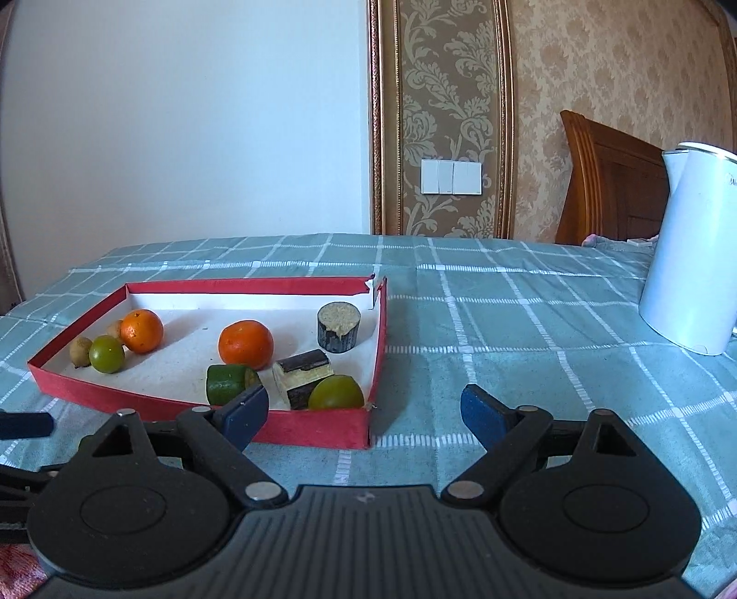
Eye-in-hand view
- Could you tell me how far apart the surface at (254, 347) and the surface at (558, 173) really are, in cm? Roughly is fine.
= 110
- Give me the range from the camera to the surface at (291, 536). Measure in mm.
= 44
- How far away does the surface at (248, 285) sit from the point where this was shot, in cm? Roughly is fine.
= 35
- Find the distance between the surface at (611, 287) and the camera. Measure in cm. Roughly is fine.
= 42
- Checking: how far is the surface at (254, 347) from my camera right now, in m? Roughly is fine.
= 0.25
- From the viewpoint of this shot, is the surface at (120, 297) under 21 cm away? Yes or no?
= No.
